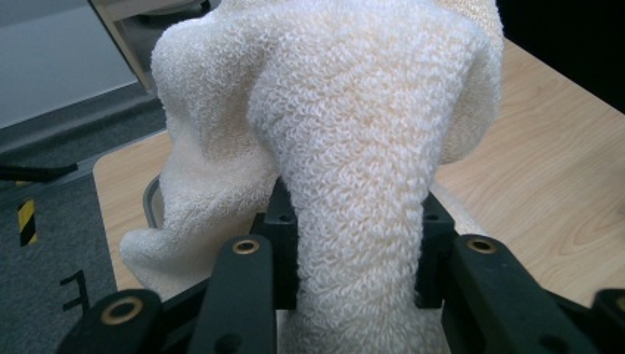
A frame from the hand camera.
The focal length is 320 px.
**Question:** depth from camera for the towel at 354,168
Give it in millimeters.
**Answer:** Close to 75 millimeters.

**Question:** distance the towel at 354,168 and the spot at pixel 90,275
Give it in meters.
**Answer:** Best guess: 1.224 meters.

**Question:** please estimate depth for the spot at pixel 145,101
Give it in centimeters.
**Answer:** Close to 142.0 centimeters.

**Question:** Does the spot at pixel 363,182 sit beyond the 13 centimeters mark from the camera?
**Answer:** No.

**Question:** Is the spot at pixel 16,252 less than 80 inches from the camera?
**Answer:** Yes.

